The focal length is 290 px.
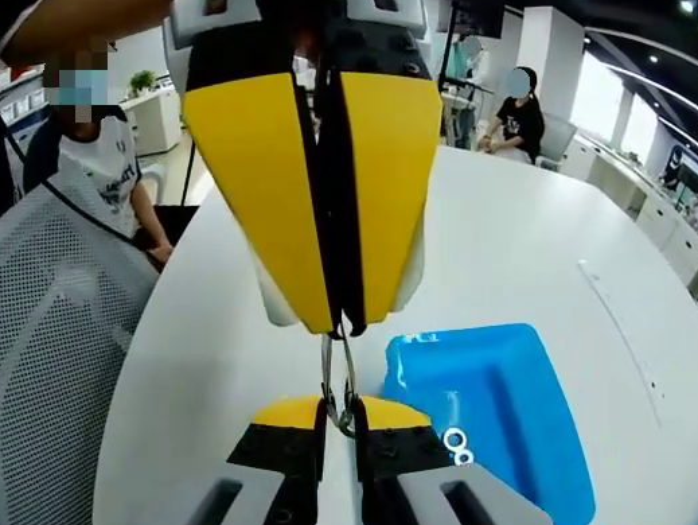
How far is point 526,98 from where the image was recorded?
1463mm

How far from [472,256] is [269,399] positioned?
276 millimetres

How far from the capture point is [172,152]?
2527mm

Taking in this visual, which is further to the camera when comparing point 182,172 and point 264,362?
point 182,172

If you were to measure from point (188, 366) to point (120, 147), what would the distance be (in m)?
0.70

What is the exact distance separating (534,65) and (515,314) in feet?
13.97

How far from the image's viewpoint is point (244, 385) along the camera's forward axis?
0.611 feet

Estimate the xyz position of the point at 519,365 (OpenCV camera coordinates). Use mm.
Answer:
(135, 80, 185)

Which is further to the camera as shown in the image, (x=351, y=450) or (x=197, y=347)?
(x=197, y=347)

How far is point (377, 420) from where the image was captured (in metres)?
0.08

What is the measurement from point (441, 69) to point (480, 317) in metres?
1.75

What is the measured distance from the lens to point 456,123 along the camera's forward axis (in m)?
1.98

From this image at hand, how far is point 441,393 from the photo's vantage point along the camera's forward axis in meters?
0.19

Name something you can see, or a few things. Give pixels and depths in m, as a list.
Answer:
- container (496, 412): 0.178 m

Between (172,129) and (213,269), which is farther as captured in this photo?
(172,129)

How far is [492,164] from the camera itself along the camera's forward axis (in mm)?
618

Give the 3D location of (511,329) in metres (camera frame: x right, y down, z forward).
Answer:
(0.121, 0.049, 0.183)

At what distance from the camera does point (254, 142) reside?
0.04 metres
